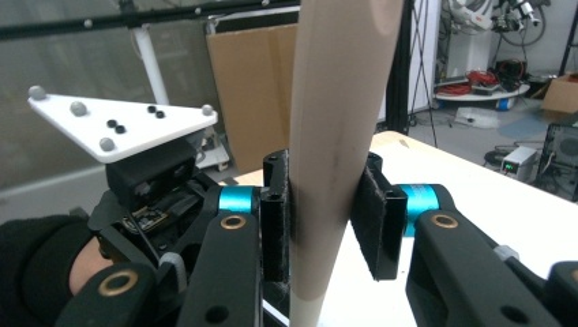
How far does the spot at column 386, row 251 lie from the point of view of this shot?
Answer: 8.4 cm
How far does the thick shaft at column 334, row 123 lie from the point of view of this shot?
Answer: 7.9 cm
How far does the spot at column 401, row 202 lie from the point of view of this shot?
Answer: 7.8 cm
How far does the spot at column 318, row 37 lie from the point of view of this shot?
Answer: 6.9 cm
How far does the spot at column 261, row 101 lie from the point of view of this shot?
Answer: 189.3 cm
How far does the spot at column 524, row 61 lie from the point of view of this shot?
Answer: 268.7 cm
